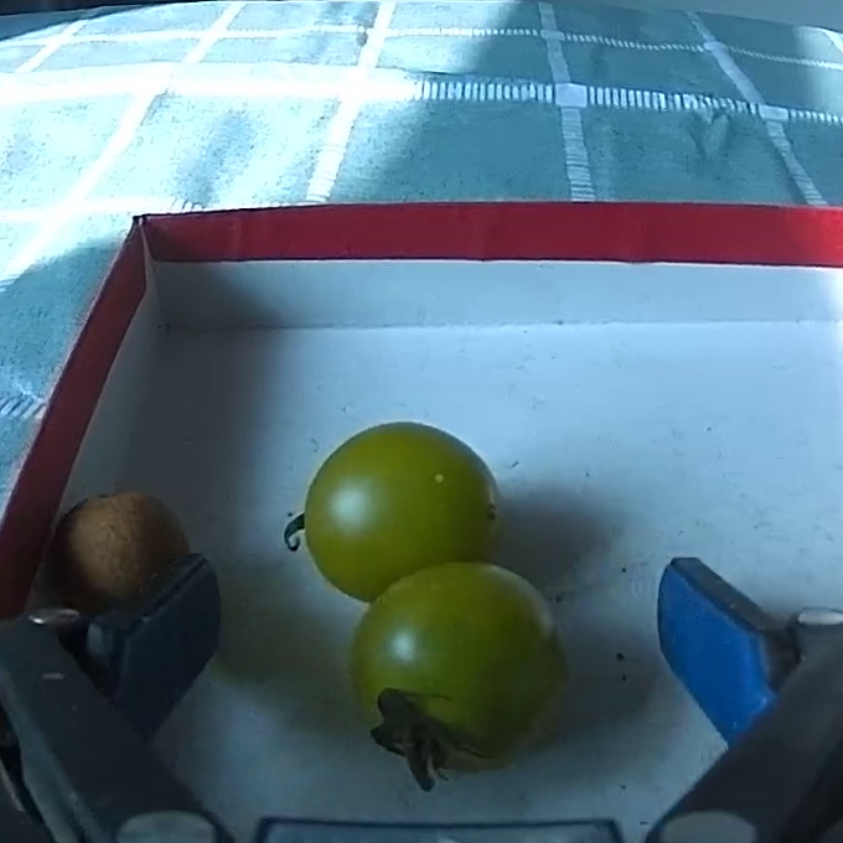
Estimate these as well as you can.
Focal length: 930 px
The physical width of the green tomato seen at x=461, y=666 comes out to 32 millimeters.
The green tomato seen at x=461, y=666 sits 131 millimeters from the camera.
